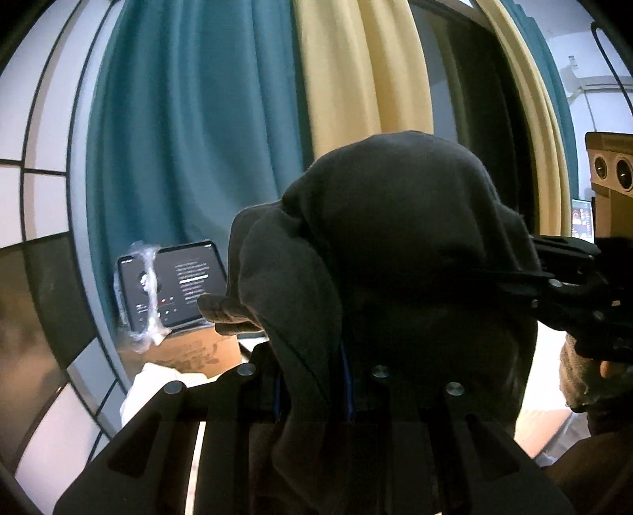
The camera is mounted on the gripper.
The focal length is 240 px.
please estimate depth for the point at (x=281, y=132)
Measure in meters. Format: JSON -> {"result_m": 0.486}
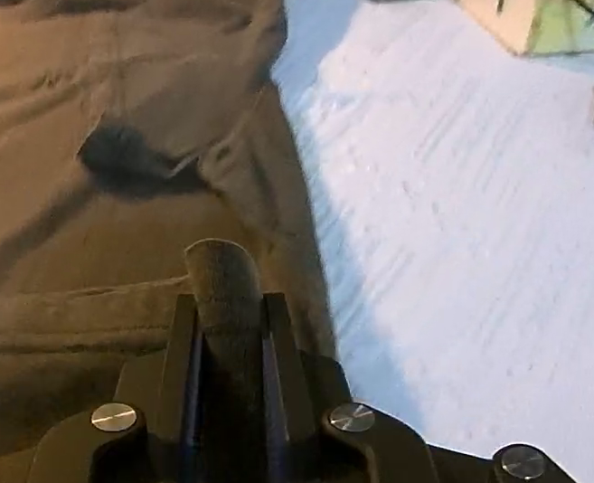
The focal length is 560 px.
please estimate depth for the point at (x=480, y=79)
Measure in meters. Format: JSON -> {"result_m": 0.322}
